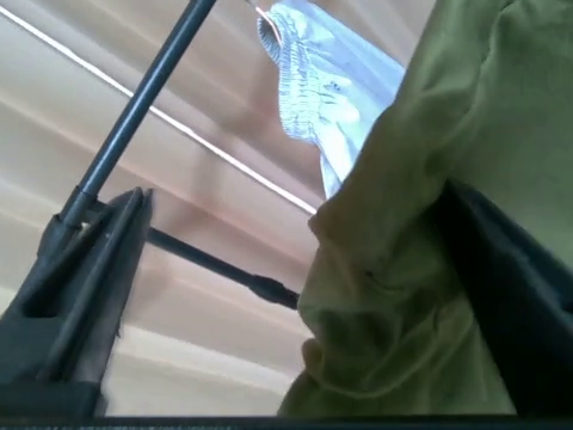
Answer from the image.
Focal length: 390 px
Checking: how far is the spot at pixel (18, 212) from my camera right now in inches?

around 21.6 in

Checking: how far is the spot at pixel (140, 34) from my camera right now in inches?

around 21.5 in

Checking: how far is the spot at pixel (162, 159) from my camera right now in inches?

around 26.0 in

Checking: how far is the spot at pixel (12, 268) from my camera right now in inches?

around 22.5 in

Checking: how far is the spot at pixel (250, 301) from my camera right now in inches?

around 37.1 in

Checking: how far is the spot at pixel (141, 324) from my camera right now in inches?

around 30.9 in

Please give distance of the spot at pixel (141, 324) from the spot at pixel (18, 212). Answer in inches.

around 13.5 in

